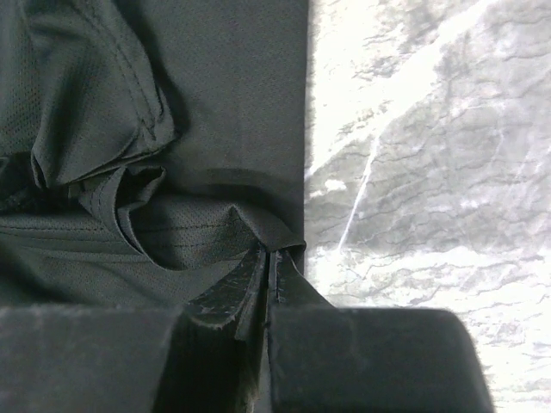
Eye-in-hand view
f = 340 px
Query: is the surface at (521, 90) nearer to camera compared to the surface at (447, 307)
Write 1 for yes and 0 for no.
Result: 1
Query: Checking: how far is the surface at (295, 192) from the surface at (293, 103) in centimetres?
Result: 3.8 cm
Query: The surface at (503, 56) is it farther from camera than the surface at (89, 224)? Write 1 for yes and 0 for no.
Result: 0
Query: How far away from the viewer does the surface at (295, 192) sit in centimetres?
Result: 15.0 cm
Query: Could you tell me how far apart the surface at (503, 56) and the surface at (474, 138) really are in centimetres?
Result: 3.0 cm
Query: distance the surface at (521, 90) and the surface at (447, 307)
Give it in centimetres.
Result: 10.4 cm
Query: For this image, determine the depth of the surface at (293, 103). Give it in centimetres.
Result: 13.6 cm
Query: What distance separates the surface at (474, 138) from the camera in centimetres?
Result: 13.5 cm
